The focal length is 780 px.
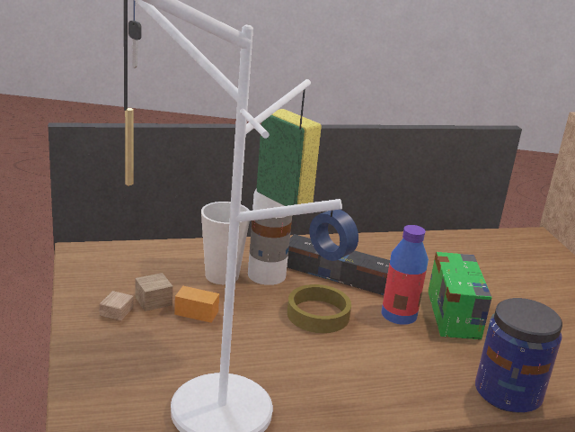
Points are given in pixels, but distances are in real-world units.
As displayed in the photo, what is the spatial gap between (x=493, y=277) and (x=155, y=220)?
62.6cm

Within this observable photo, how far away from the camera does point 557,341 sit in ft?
3.08

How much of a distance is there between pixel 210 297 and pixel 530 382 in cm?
43.9

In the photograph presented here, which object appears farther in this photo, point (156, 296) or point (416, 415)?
point (156, 296)

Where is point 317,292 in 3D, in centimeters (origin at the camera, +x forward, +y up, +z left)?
(115.8, -11.3, -4.5)

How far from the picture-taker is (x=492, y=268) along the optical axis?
4.282 ft

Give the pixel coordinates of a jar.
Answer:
[518, 355]

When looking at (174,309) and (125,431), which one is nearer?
(125,431)

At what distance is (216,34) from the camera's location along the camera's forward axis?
2.322 feet

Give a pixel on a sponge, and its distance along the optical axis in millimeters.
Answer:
[288, 158], 932 millimeters

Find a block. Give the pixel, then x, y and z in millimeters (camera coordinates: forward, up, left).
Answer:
(197, 304), at (1083, -123, 125)

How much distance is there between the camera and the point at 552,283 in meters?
1.28

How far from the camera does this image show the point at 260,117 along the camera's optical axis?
0.80 meters

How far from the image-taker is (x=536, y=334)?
36.14 inches

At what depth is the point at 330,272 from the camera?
121.7cm

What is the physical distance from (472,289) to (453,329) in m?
0.06

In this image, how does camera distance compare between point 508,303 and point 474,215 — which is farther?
point 474,215

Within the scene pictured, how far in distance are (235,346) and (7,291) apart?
1.78m

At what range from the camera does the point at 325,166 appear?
4.937 feet

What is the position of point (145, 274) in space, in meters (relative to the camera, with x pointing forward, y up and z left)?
(1.190, -0.088, 0.216)
